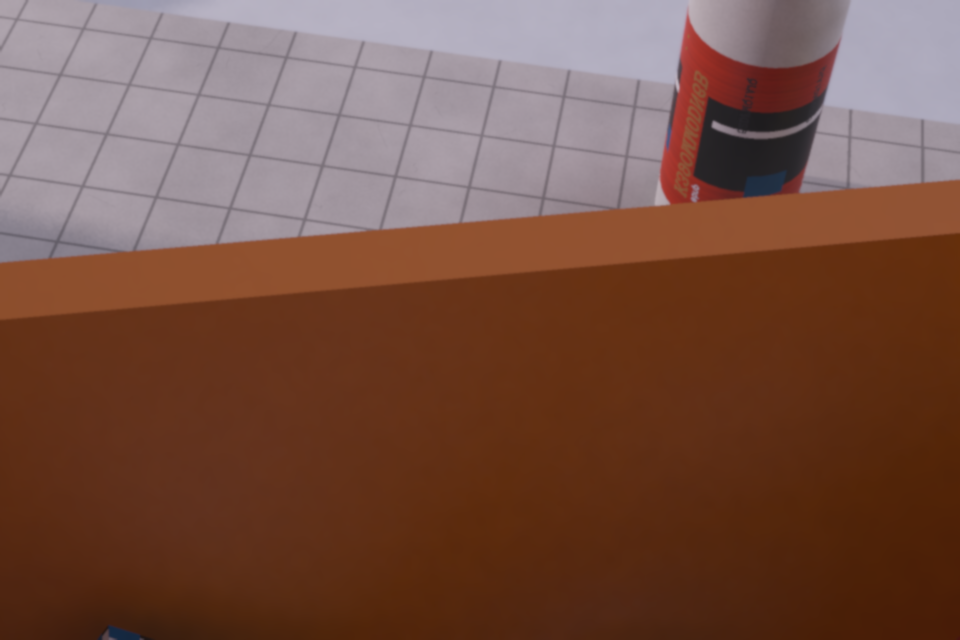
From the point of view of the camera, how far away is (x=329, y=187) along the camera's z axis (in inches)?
23.20

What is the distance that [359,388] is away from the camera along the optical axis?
0.294 metres

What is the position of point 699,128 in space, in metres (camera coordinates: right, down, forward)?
(0.073, -0.064, 0.532)

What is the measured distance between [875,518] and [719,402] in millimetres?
68

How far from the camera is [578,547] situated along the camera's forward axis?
350mm

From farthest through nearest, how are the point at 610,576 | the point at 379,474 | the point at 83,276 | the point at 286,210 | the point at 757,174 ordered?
1. the point at 286,210
2. the point at 757,174
3. the point at 610,576
4. the point at 379,474
5. the point at 83,276

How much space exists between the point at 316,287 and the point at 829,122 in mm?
392

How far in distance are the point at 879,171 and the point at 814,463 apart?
0.291m

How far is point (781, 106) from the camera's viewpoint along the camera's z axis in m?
0.514

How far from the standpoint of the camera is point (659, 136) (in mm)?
612

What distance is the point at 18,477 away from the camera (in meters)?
0.300

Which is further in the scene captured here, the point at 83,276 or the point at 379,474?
the point at 379,474

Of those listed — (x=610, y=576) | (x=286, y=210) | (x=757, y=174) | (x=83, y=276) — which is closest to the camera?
(x=83, y=276)

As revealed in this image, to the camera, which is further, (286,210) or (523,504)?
(286,210)

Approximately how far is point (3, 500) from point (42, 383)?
3.8 centimetres

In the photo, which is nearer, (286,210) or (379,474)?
(379,474)

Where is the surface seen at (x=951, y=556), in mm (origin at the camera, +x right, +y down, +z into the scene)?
(112, 56, 379)

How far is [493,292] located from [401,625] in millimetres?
118

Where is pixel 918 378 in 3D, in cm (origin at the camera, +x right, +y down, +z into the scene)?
(8.8, 1.2, 31.8)

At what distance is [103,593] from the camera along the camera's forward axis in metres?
0.336

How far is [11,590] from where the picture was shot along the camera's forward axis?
1.083 feet

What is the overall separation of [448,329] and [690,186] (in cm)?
28.4

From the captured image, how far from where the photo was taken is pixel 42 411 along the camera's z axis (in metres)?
0.285
